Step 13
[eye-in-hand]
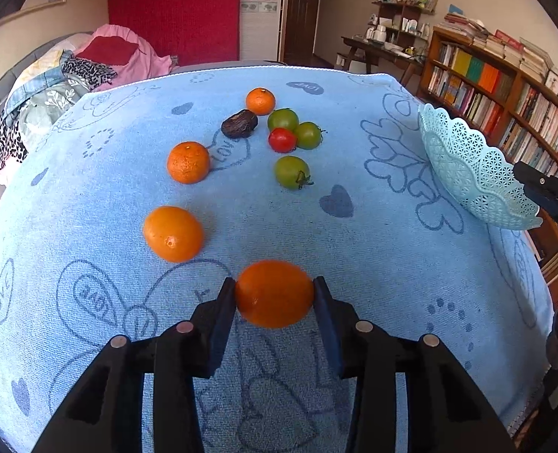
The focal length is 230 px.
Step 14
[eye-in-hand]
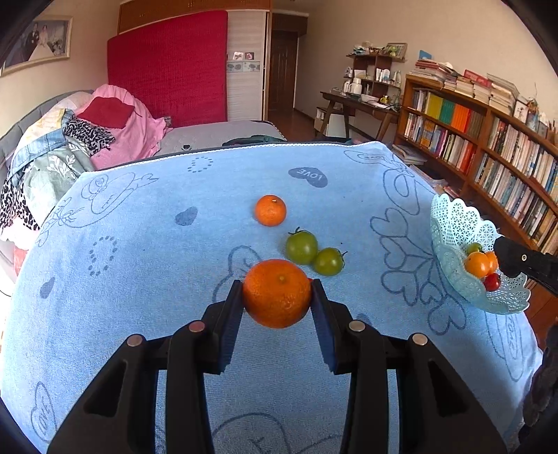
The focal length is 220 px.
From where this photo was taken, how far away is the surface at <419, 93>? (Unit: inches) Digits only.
48
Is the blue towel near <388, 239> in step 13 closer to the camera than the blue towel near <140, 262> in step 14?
Yes
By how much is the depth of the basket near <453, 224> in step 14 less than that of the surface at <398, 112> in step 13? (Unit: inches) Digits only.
3
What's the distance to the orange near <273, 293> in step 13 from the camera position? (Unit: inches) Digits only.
4
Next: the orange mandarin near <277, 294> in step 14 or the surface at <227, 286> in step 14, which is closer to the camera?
orange mandarin near <277, 294> in step 14
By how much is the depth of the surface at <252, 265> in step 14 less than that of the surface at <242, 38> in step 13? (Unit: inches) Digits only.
83
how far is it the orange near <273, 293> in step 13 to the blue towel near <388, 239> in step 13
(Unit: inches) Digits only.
5
